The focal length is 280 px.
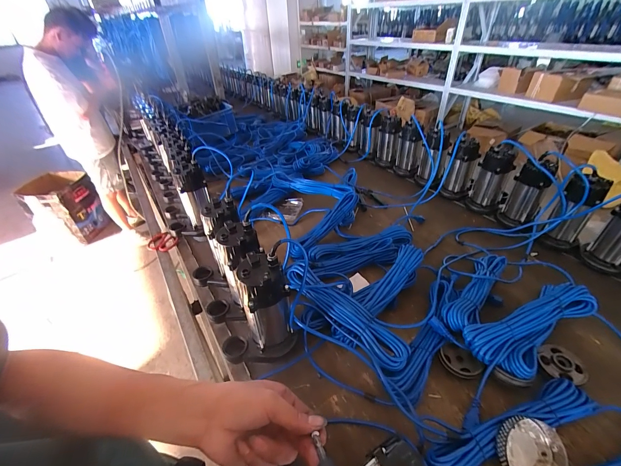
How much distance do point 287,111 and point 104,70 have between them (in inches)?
51.78

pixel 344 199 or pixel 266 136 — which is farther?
pixel 266 136

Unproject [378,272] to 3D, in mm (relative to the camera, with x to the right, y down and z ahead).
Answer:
(214, 125, 887)

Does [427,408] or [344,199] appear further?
[344,199]

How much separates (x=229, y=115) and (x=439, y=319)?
5.249 ft

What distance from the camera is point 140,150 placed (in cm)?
163.1

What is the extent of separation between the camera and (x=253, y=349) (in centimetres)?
63.0

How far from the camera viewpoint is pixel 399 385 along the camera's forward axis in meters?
0.574

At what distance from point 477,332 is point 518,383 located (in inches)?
4.51

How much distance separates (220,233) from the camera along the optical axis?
630mm

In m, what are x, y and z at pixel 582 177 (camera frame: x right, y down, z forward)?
(0.786, -0.161, 0.818)

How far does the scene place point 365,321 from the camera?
0.645 meters

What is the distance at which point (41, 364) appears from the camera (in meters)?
0.320

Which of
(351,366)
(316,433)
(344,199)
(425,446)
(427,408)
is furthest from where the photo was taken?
(344,199)

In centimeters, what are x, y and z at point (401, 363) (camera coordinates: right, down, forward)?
(18.6, 26.6, 57.8)

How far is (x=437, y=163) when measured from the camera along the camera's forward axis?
121.6 cm

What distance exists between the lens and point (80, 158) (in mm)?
2031

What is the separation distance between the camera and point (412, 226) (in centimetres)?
104.6

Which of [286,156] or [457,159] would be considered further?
[286,156]

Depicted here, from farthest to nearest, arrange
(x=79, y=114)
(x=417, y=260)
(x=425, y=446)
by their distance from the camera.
(x=79, y=114) > (x=417, y=260) > (x=425, y=446)

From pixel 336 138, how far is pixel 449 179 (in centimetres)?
86.8

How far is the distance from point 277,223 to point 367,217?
370 millimetres

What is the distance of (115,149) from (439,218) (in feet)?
7.366
